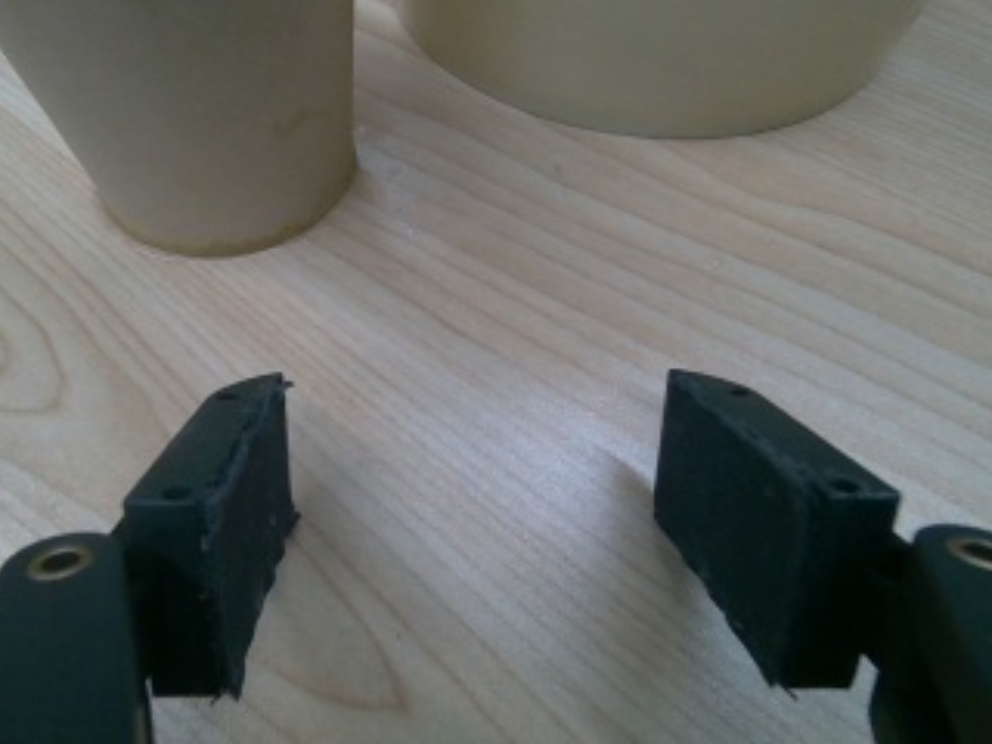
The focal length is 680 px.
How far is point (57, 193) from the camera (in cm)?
14.3
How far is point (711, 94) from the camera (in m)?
0.141
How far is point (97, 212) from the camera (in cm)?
14.0
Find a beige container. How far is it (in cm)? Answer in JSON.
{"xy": [658, 69], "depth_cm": 13.8}
